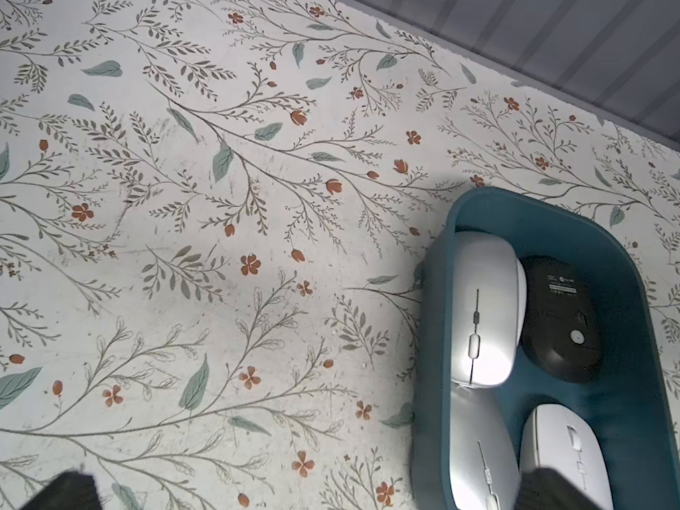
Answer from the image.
[request] how long the white mouse at [490, 281] in real life
Use centimetres.
[reply] 10.4 cm
[request] the white mouse at [490, 281] how wide
Use centimetres.
[reply] 5.1 cm
[request] Now find how far the white mouse at [490, 281] is from the silver mouse at [481, 447]. Use centimetres.
[reply] 10.4 cm
